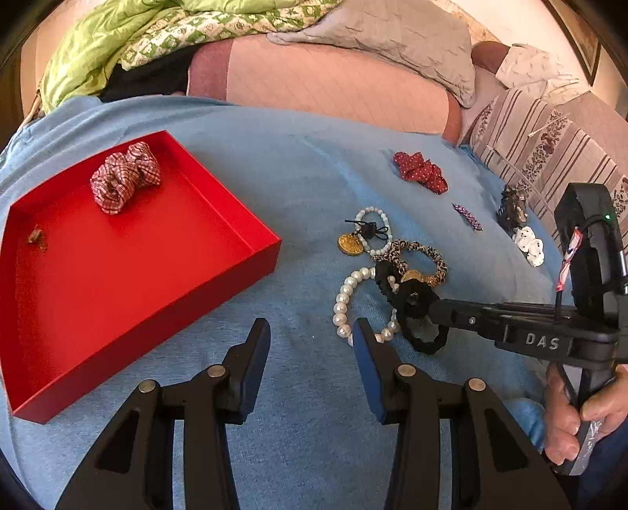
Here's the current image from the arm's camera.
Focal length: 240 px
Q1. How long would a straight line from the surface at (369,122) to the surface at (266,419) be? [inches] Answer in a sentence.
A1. The Euclidean distance from the surface at (369,122) to the surface at (266,419) measures 25.5 inches.

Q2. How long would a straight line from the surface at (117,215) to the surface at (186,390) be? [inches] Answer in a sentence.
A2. The Euclidean distance from the surface at (117,215) to the surface at (186,390) measures 7.8 inches.

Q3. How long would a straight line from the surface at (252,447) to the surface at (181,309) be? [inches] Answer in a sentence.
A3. The Euclidean distance from the surface at (252,447) to the surface at (181,309) measures 3.5 inches.

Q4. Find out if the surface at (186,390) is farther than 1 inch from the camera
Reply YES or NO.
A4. YES

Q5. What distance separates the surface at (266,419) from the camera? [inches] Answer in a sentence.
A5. The distance from the camera to the surface at (266,419) is 4.6 inches.

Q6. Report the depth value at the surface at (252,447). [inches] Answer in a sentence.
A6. Relative to the camera, the surface at (252,447) sits at a depth of 4.1 inches.

